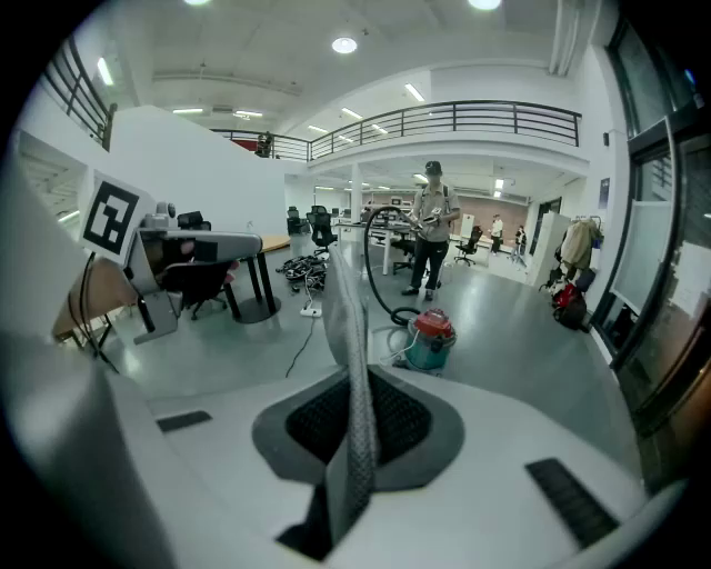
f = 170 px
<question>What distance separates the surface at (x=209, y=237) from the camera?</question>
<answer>128 millimeters</answer>
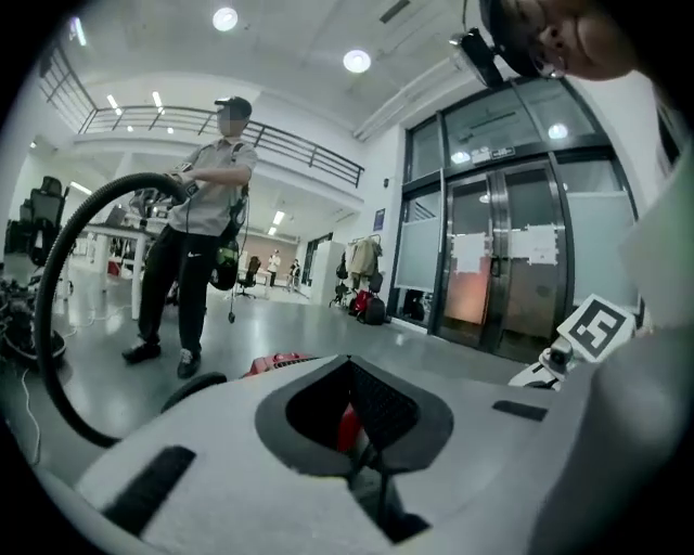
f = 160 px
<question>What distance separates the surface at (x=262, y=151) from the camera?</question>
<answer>2553 millimeters</answer>
